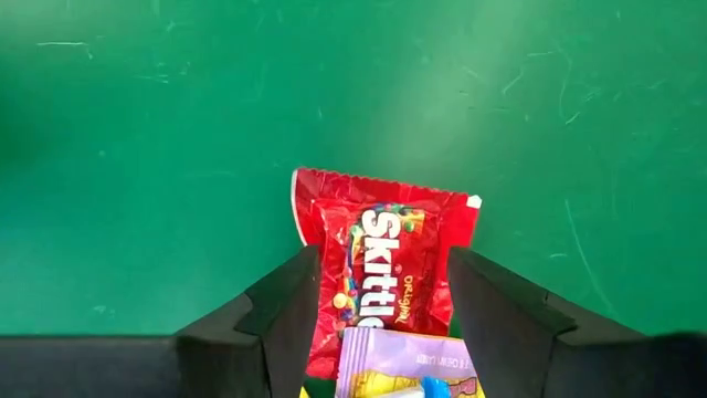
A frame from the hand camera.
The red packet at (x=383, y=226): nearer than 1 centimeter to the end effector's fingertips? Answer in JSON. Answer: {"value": false}
